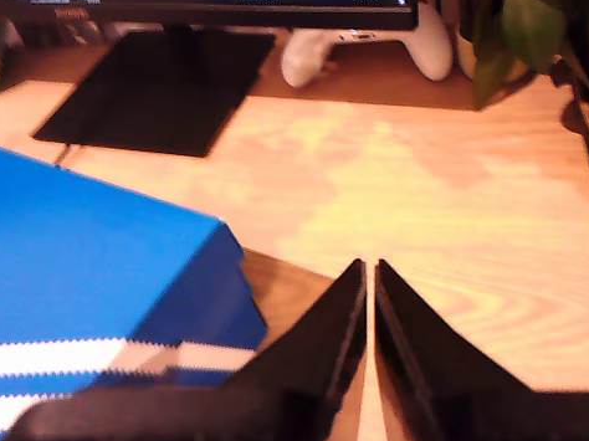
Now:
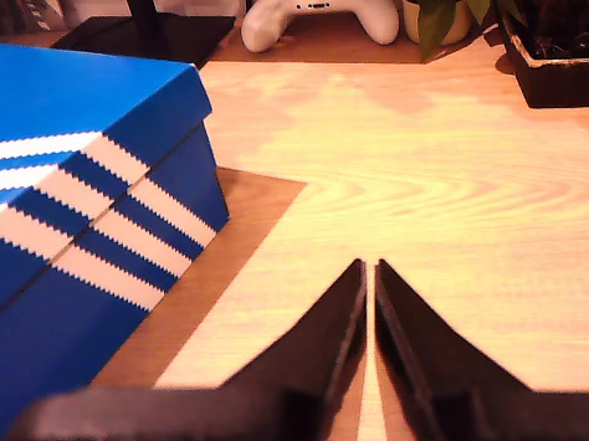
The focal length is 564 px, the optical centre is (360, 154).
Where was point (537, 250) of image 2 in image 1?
out of view
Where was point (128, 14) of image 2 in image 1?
[165, 27]
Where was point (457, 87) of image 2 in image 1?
[516, 150]
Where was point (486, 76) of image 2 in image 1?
[549, 134]
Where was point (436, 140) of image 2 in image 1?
[490, 231]
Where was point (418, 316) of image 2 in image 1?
on the gripper
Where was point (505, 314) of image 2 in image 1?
out of view
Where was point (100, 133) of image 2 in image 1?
[121, 341]
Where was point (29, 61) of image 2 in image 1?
[52, 194]
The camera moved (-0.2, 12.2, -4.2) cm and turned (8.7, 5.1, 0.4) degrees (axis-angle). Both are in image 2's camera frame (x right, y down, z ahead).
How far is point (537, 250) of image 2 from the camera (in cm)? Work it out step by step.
Same point in image 1: out of view, so can't triangulate
Depth ≈ 32.9 cm
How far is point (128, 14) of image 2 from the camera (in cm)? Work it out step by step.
Same point in image 1: (165, 27)
Lens distortion: small
With the camera's turn undone = (165, 27) rotated by (-8.7, -5.1, -0.4) degrees = (111, 113)
Parallax in y = 113 − 14 = 99 px
Pixels from centre = 113 − 154 = -41 px
Depth = (focal length × move down − pixels from centre × move ahead) / parallax = (564 × 12.2 − (-41) × (-4.2)) / 99 = (6880.8 − 172.2) / 99 = 6708.6 / 99 = 67.8 cm
